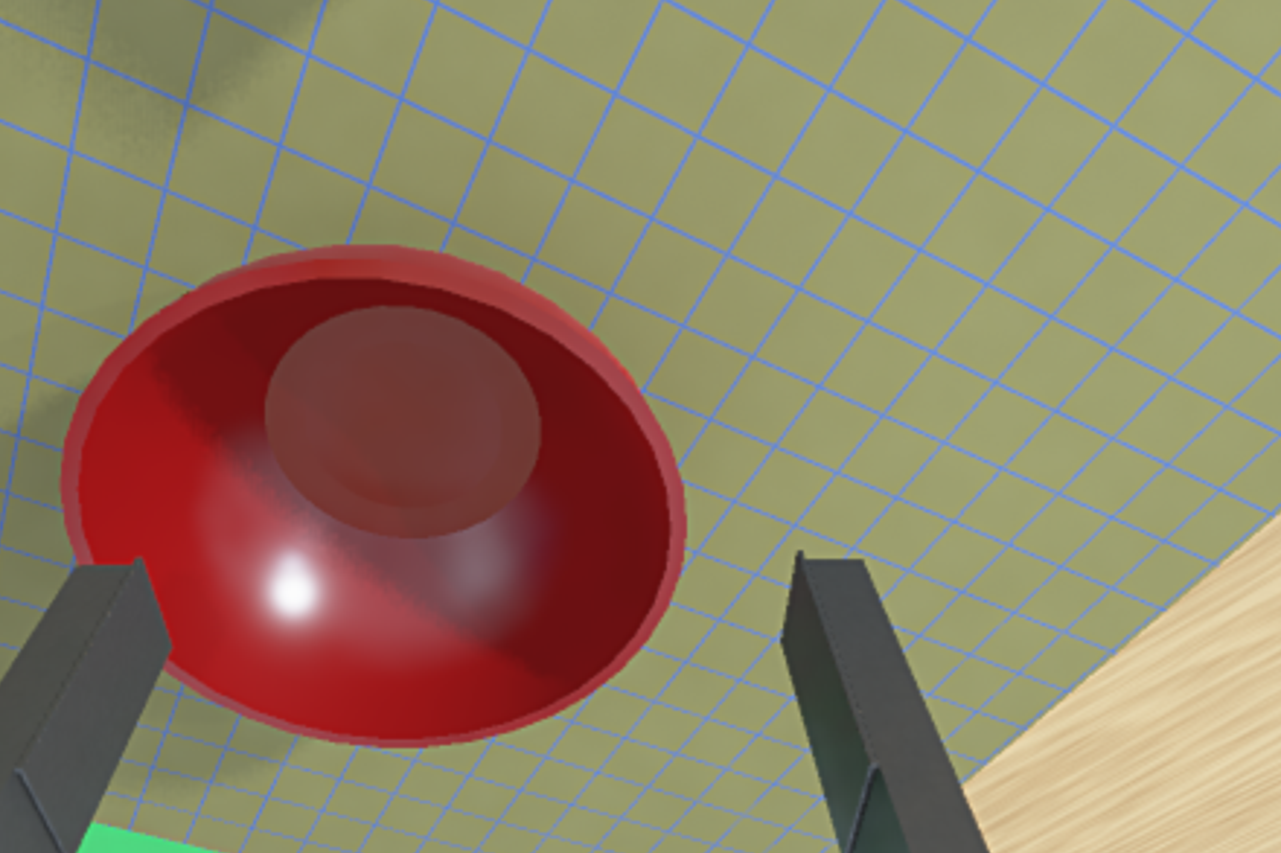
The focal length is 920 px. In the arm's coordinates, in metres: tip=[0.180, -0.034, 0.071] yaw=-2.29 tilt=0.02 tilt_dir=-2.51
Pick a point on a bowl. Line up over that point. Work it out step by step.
Bowl: pixel (379, 496)
Going straight down, the gripper lands at: (491, 302)
Error right in the image ≈ -0.028 m
Error up in the image ≈ -0.053 m
Image right, in the arm's axes = (cos(yaw), sin(yaw)) = (cos(-2.29), sin(-2.29)) = (-0.659, -0.752)
Image up, in the arm's axes = (-sin(yaw), cos(yaw)) = (0.752, -0.659)
Move = error right · image right + error up · image up = -0.028 · (-0.659, -0.752) + (-0.053) · (0.752, -0.659) = (-0.021, 0.056) m
Goal = tip + move = (0.180, -0.034) + (-0.021, 0.056) = (0.159, 0.022) m
Length of the move = √((-0.021)² + 0.056²) = 0.060 m
Lined up already (within 0.02 m)? 0.060 ≥ 0.02, so no
